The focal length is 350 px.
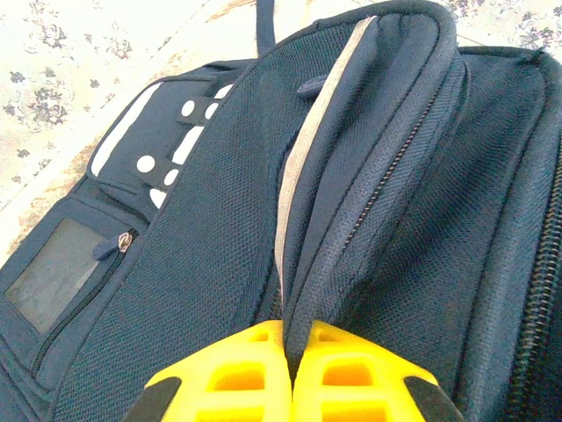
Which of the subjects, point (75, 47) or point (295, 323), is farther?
point (75, 47)

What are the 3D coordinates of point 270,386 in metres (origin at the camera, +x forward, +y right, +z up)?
(0.060, -0.003, -0.031)

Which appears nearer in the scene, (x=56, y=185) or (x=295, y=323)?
(x=295, y=323)

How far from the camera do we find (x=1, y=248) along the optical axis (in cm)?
36.8

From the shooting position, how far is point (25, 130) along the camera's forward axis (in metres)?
0.378

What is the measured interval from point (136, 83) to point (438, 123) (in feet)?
1.486

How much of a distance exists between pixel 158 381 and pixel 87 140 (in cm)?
43.7

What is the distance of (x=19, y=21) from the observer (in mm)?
324

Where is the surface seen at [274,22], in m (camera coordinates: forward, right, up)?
(0.462, -0.015, 0.255)

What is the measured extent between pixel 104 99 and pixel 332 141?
0.443 m

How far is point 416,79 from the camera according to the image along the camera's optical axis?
85 millimetres

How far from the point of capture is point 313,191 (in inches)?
3.57

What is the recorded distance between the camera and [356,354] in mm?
70

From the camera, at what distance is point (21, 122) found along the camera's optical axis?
1.215 feet

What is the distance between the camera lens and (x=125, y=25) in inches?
16.39

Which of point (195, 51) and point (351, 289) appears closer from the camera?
point (351, 289)

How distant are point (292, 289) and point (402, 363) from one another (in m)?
0.027
